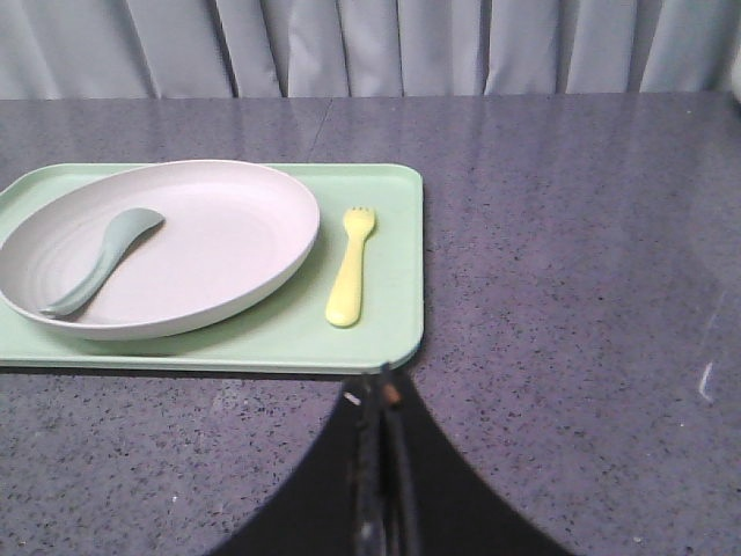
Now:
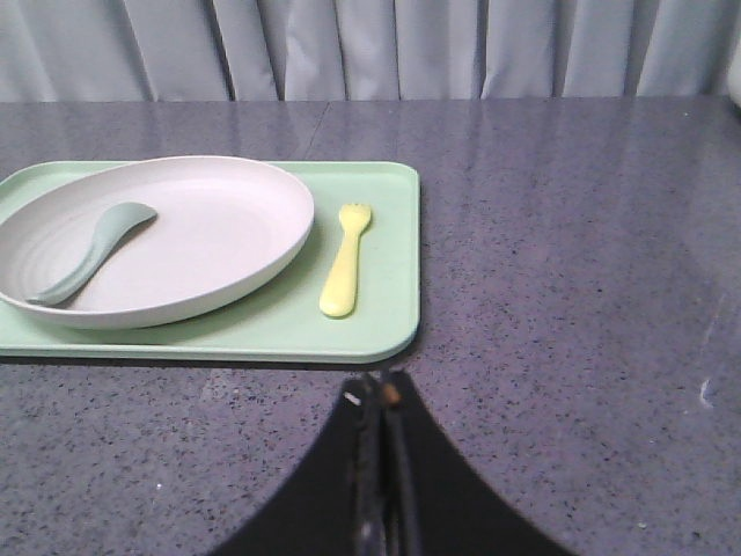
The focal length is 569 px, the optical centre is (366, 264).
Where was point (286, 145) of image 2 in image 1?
[290, 144]
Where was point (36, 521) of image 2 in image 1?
[59, 534]
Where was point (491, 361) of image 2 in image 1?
[493, 372]
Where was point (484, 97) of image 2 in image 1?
[487, 94]
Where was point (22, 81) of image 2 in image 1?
[26, 78]
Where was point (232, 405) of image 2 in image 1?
[242, 417]
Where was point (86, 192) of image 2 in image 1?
[94, 198]
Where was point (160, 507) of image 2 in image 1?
[177, 520]
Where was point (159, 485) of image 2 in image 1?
[175, 498]
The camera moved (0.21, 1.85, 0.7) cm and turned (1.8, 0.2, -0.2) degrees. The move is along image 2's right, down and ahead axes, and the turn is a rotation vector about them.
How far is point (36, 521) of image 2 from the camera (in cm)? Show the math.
Same point in image 1: (59, 534)
Lens distortion: small
With the camera's turn undone = (59, 534) rotated by (-1.8, -0.2, 0.2) degrees = (51, 556)
Shift in y = 556 - 521 = 35 px
Pixels from centre = 556 - 264 = 292 px
Depth = (focal length × move down - pixels from centre × move ahead) / shift = (569 × 1.85 - 292 × 0.7) / 35 = (1052.65 - 204.4) / 35 = 848.25 / 35 = 24.2 cm
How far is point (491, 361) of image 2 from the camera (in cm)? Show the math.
Same point in image 1: (493, 372)
Lens distortion: small
With the camera's turn undone = (493, 372) rotated by (-1.8, -0.2, 0.2) degrees = (491, 391)
Shift in y = 391 - 361 = 30 px
Pixels from centre = 391 - 264 = 127 px
Depth = (focal length × move down - pixels from centre × move ahead) / shift = (569 × 1.85 - 127 × 0.7) / 30 = (1052.65 - 88.9) / 30 = 963.75 / 30 = 32.1 cm
